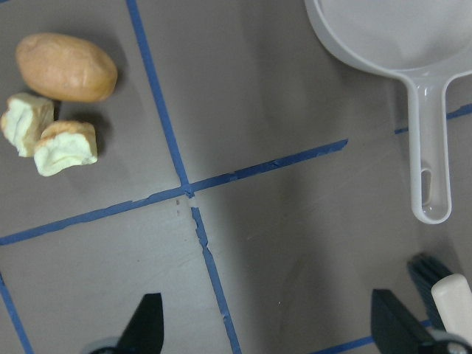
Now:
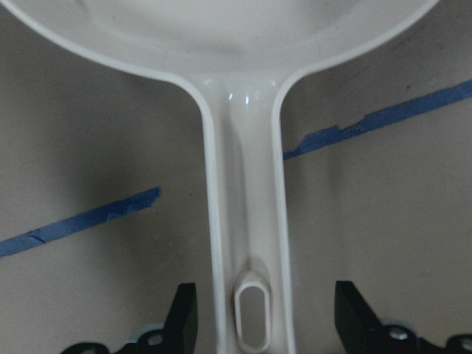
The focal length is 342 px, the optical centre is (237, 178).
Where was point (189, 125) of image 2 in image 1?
[368, 106]
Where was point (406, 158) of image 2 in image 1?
out of view
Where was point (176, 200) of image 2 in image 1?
[355, 147]
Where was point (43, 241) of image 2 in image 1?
[280, 166]
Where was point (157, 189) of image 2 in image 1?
[346, 140]
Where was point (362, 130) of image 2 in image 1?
[458, 115]
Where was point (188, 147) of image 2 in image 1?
[366, 118]
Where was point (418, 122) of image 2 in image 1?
out of view
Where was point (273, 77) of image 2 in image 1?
[433, 80]
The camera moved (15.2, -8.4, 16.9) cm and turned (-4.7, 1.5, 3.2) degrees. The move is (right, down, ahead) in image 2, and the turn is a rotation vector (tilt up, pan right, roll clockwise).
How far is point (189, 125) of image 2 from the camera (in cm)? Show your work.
Same point in image 1: (368, 106)
Lens distortion: small
With the camera's turn undone = (368, 106) rotated by (4.7, -1.5, -3.2) degrees = (356, 70)
Disparity in x = 356 - 189 = 167 px
Pixels from centre = 356 - 237 = 119 px
Depth = (focal length * move right - pixels from centre * move ahead) / disparity = (342 * 15.2 - 119 * 16.9) / 167 = (5198.4 - 2011.1) / 167 = 3187.3 / 167 = 19.1 cm
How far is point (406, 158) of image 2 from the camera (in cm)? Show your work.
Same point in image 1: out of view, so can't triangulate
Depth by eye ~ 20.5 cm
